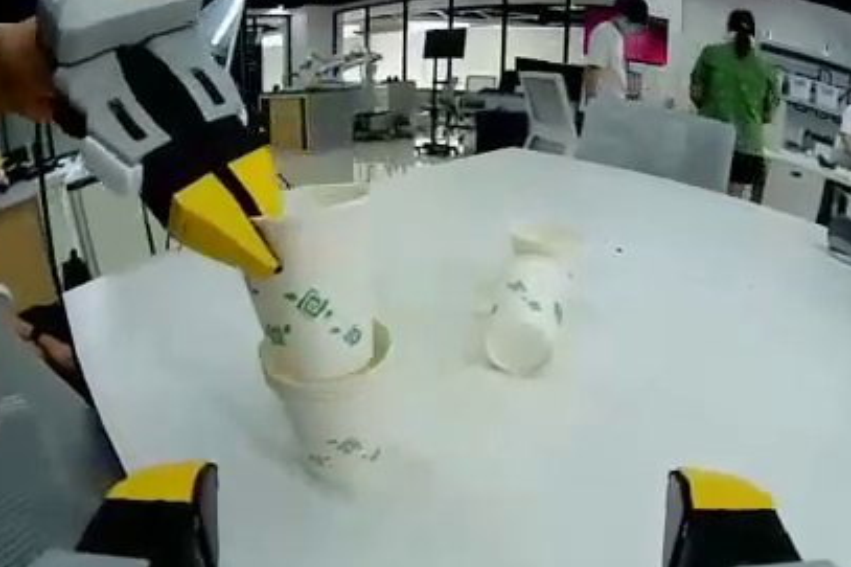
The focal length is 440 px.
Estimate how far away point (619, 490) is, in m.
0.238
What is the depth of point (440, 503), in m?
0.236
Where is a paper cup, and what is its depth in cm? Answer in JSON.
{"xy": [318, 306], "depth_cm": 18.4}
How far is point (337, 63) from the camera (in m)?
5.042
